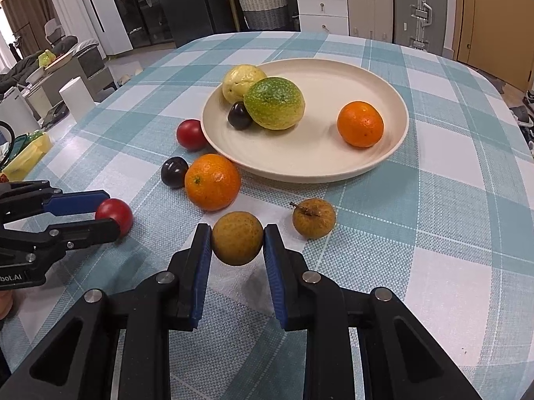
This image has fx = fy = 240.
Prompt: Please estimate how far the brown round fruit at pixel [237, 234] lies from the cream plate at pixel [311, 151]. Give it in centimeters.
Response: About 11.4 cm apart.

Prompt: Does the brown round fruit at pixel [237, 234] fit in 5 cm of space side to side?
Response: yes

